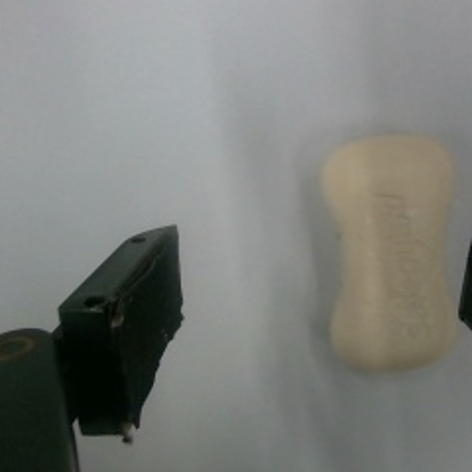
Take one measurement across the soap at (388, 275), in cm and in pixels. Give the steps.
Physical size ≈ 8.9 cm
Edges: (388, 136), (388, 370)
Apparent size = 370 - 136 = 234 px
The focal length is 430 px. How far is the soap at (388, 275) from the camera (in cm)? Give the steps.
Depth = focal length · physical size / apparent size = 430 · 8.9 / 234 = 16.4 cm
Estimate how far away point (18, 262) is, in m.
0.176
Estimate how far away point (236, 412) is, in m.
0.196
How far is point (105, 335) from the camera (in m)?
0.066
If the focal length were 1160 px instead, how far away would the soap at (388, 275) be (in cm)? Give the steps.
Depth = focal length · physical size / apparent size = 1160 · 8.9 / 234 = 44.1 cm
